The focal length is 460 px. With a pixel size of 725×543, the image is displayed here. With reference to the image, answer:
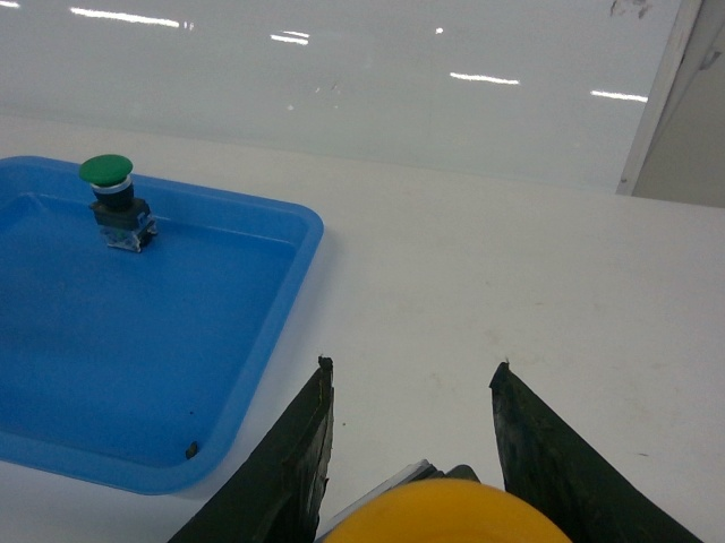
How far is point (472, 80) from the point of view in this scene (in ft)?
1.674

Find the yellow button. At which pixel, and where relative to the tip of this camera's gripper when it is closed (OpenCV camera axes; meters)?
[448,511], offset (0.001, 0.007, -0.040)

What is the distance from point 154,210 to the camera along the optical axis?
42.0cm

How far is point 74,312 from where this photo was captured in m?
0.341

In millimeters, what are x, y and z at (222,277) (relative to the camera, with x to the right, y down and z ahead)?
(-123, -6, 378)

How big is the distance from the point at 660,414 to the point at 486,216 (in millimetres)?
242

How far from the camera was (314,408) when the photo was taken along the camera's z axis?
8.2 cm

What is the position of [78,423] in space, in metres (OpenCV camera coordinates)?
(-0.179, 0.085, 0.278)

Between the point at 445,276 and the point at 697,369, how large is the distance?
0.207 m

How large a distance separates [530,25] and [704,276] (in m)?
0.310

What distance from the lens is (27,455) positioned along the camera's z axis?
235mm

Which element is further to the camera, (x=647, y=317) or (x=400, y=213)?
(x=400, y=213)

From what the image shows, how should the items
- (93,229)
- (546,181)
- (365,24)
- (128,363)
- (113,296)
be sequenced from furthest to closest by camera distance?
(546,181)
(365,24)
(93,229)
(113,296)
(128,363)

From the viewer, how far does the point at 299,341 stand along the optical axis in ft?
1.112

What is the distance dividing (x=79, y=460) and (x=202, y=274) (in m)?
0.175

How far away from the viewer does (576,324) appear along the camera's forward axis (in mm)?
379

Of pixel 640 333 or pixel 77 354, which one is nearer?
pixel 77 354

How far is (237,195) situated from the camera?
415 mm
